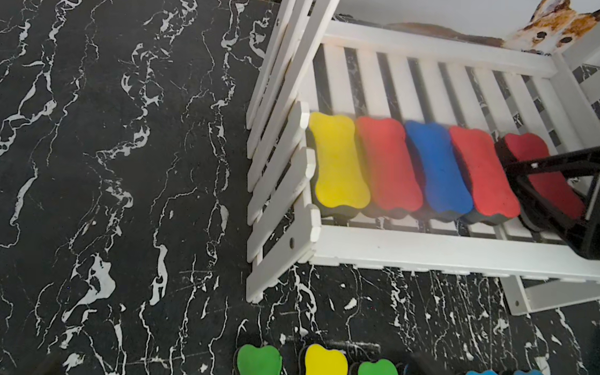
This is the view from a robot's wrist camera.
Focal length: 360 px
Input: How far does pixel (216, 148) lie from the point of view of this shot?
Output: Its depth is about 0.401 meters.
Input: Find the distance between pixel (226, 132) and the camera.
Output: It's roughly 0.415 meters from the lens.
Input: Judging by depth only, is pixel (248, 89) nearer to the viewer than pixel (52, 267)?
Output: no
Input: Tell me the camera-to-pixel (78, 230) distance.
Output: Estimated at 0.313 meters.
